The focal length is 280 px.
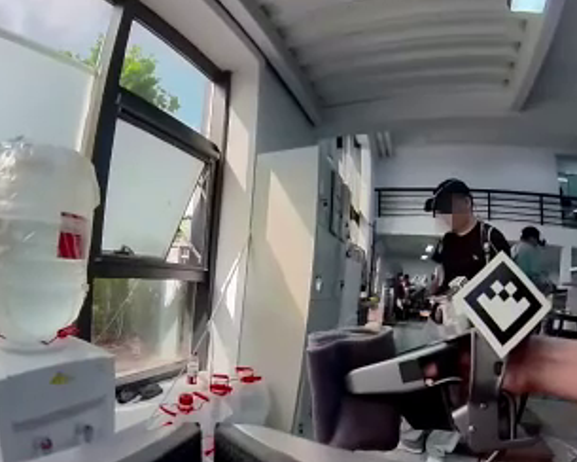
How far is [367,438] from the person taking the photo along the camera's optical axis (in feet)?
0.815

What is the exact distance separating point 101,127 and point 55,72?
346mm

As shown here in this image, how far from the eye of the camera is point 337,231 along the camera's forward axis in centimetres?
212.0

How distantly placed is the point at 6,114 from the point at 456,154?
7030 millimetres

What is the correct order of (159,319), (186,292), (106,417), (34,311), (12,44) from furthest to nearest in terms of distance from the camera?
(186,292) → (159,319) → (12,44) → (106,417) → (34,311)

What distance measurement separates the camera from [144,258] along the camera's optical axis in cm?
138.4

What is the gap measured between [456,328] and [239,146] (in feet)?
6.303

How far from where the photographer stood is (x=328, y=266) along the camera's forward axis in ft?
6.226

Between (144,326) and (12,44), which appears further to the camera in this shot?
(144,326)

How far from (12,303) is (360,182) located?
632.6cm

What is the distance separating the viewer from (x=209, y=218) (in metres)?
1.899

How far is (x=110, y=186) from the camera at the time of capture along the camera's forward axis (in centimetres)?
123.2

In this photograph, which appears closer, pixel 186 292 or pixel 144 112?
pixel 144 112

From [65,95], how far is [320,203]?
1457 millimetres

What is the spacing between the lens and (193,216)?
1926mm

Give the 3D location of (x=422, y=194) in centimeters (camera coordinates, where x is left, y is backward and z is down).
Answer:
(-281.7, -615.7, -81.1)

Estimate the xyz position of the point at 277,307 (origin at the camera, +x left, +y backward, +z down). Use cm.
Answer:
(5.6, -165.9, 44.8)

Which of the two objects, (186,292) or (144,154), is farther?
(186,292)

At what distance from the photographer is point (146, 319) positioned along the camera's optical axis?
154.1 cm

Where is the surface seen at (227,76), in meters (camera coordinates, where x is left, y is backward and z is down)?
(0.413, -2.139, -1.217)

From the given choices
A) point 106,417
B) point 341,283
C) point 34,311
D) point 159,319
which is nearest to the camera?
point 34,311

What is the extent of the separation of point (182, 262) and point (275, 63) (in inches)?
67.68

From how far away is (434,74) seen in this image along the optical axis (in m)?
2.456
